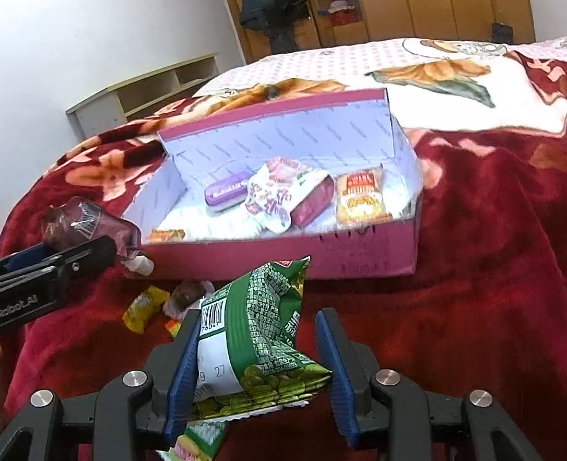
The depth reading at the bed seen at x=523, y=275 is 15.3 centimeters.
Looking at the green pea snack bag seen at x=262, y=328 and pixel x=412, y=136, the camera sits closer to the green pea snack bag seen at x=262, y=328.
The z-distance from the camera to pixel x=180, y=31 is 224.8 centimeters.
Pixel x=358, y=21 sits 245.8 centimeters from the camera.
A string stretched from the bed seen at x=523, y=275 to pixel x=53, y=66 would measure 199.5 centimeters.
